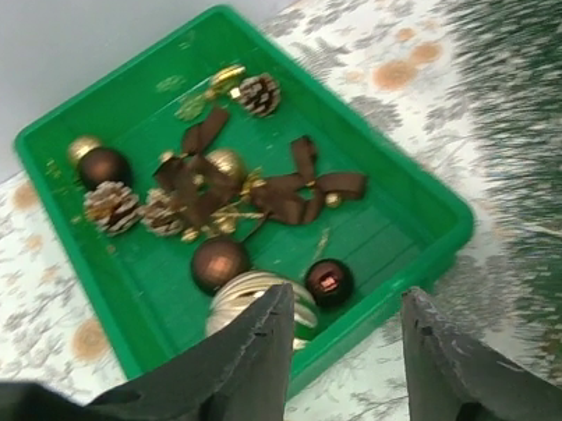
Is the hand placed to the left of the tray located at x=398, y=237? Write 1 for yes and 0 for no.
1
In the photo, is the dark brown bauble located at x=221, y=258 further right or further left than the frosted pine cone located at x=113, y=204?
Right.
Along the gripper's pointing axis, does a displacement of 100 mm bring the fingertips beyond the plane level with the tray located at x=398, y=237? Write 1 for yes and 0 for no.
0
